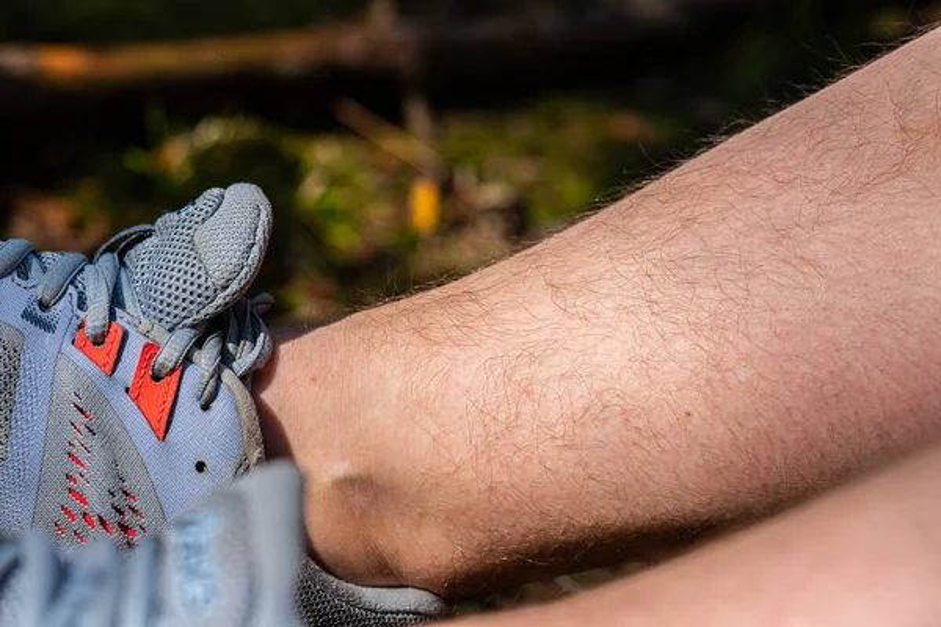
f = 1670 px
Looking at this photo, what's the depth of the red accent on shoe at (154, 391)?
A. 165.2 cm
B. 95.0 cm
C. 54.6 cm
D. 31.4 cm
C
How far from the camera would you say the point at (508, 439) is?
A. 28.3 cm
B. 96.9 cm
C. 52.3 cm
C
What's the camera depth reading for the point at (861, 323)?
A. 50.3 cm
B. 103.6 cm
C. 24.4 cm
A
Determine whether the point at (140, 282) is positioned at a distance of less than 100 cm from the camera.
A. No
B. Yes
B
Looking at this photo, what's the depth of the point at (842, 127)?
A. 18.8 cm
B. 31.9 cm
C. 54.1 cm
D. 91.7 cm
C
What is the distance between the point at (140, 282) and the red accent on shoe at (154, 391), measured point to point?
A. 3.8 cm
B. 11.5 cm
C. 6.6 cm
D. 20.1 cm
A
